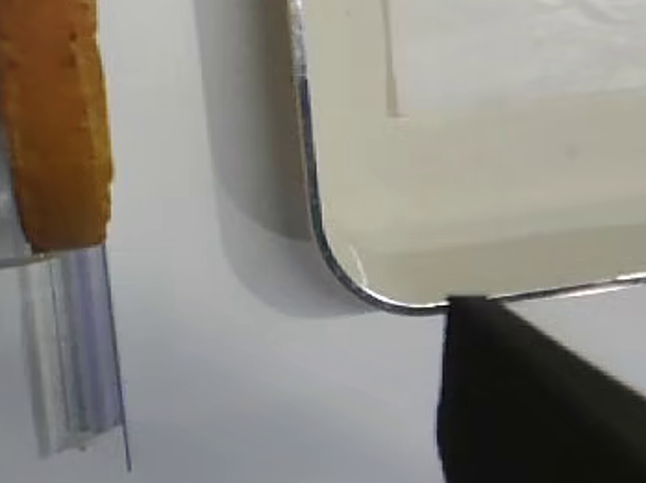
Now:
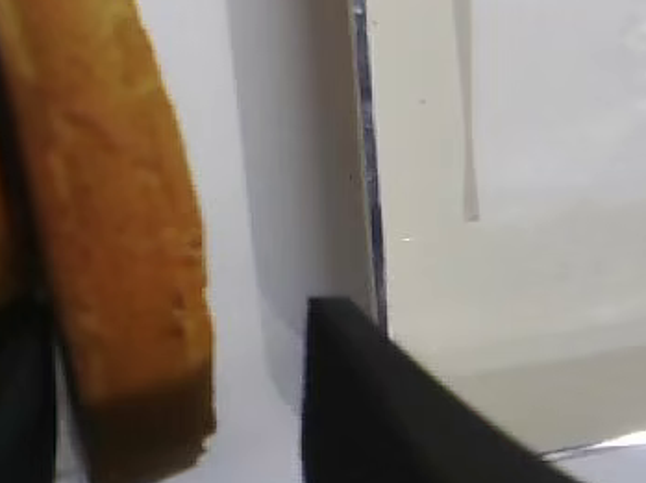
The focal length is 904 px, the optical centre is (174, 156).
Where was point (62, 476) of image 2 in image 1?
[44, 334]
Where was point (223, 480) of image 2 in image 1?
[183, 344]
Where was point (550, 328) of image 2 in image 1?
[465, 214]
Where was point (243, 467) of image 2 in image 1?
[201, 333]
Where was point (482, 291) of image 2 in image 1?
[404, 179]
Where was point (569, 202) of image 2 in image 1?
[475, 103]
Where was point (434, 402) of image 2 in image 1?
on the gripper
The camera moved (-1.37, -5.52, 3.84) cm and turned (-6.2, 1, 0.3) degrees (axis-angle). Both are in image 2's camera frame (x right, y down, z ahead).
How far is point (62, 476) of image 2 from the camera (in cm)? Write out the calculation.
Same point in image 1: (44, 334)
Lens distortion: small
With the camera's turn undone = (44, 334) rotated by (6.2, -1, -0.3) degrees = (31, 235)
Shift in y = 235 - 476 = -241 px
Pixels from centre = 235 - 156 = 79 px
Depth = (focal length * move down - pixels from centre * move ahead) / shift = (904 * (-5.52) - 79 * 3.84) / (-241) = (-4990.08 - 303.36) / (-241) = -5293.44 / (-241) = 22.0 cm
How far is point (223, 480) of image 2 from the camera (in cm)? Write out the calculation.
Same point in image 1: (183, 344)
Lens distortion: small
With the camera's turn undone = (183, 344) rotated by (6.2, -1, -0.3) degrees = (168, 244)
Shift in y = 244 - 480 = -236 px
Pixels from centre = 244 - 156 = 88 px
Depth = (focal length * move down - pixels from centre * move ahead) / shift = (904 * (-5.52) - 88 * 3.84) / (-236) = (-4990.08 - 337.92) / (-236) = -5328 / (-236) = 22.6 cm
